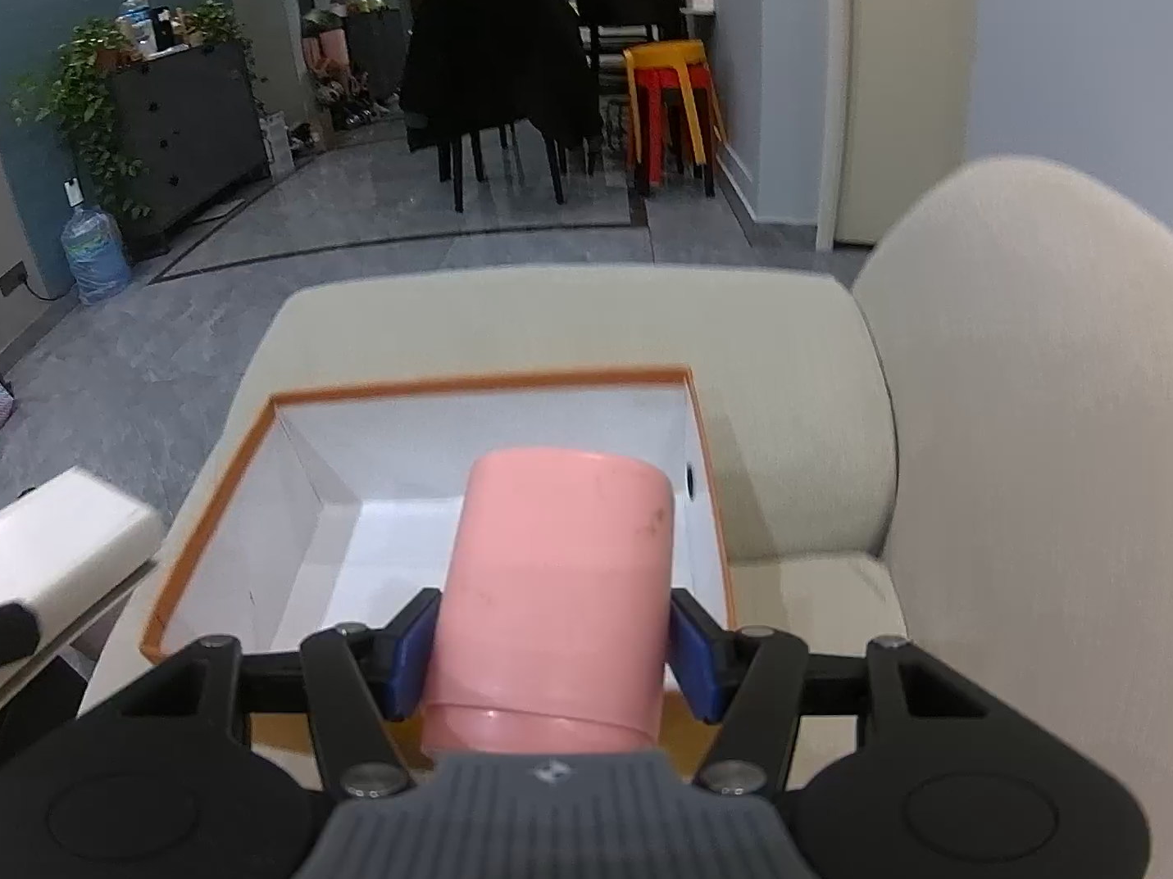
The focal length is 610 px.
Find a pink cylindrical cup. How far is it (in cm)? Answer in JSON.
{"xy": [553, 623], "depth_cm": 10.7}
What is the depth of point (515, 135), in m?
3.027
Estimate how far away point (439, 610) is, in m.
0.118
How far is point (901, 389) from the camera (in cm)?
43.6
